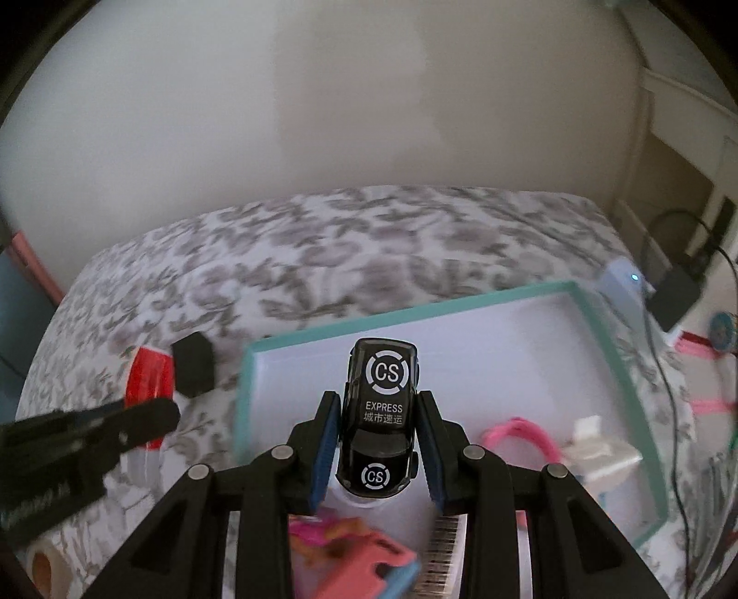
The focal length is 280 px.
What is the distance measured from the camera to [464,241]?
291 mm

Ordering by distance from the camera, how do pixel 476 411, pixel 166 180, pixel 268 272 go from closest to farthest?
pixel 476 411 < pixel 268 272 < pixel 166 180

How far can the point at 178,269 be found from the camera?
1.141ft

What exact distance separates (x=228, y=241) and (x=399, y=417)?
1.227ft

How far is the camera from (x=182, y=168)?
39.0 centimetres

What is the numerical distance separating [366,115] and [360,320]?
1.069ft

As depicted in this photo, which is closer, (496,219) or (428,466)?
(428,466)

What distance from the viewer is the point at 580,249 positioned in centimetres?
26.8

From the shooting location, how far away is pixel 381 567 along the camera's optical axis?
118 mm

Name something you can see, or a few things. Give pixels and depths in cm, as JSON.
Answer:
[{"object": "black toy car", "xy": [381, 415], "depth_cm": 10.1}, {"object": "teal-rimmed tray", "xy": [614, 364], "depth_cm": 16.5}]

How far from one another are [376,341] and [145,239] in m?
0.634

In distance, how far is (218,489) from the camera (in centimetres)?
6.2

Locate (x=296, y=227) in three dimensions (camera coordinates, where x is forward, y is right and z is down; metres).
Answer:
(0.348, -0.102, -0.128)

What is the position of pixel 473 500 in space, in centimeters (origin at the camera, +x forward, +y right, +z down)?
(6.3, 2.7, 4.8)

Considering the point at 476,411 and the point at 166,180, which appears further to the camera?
the point at 166,180

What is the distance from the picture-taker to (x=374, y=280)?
0.870 ft

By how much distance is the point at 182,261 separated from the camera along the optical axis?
0.359 metres

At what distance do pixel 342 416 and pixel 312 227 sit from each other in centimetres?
29.1
